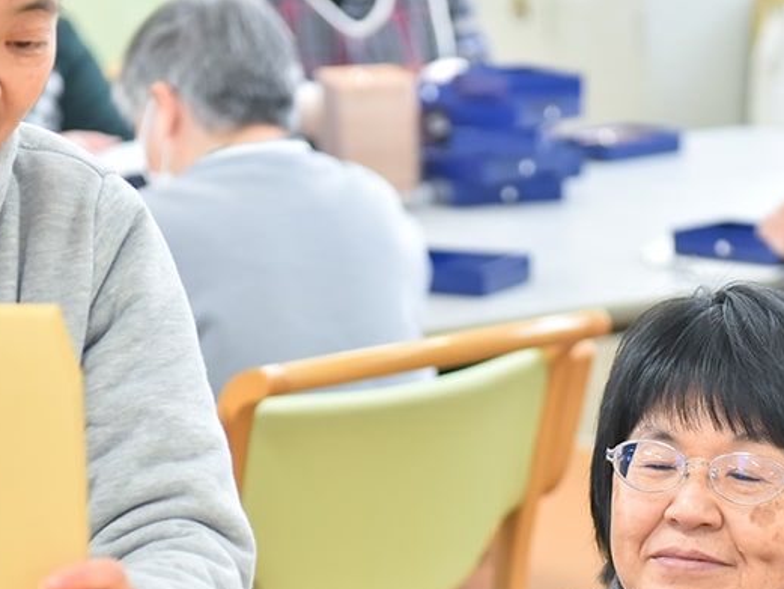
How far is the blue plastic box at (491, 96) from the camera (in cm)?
383.8
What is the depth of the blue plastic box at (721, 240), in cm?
330.5
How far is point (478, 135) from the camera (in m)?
3.785
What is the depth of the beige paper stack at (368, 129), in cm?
370.7
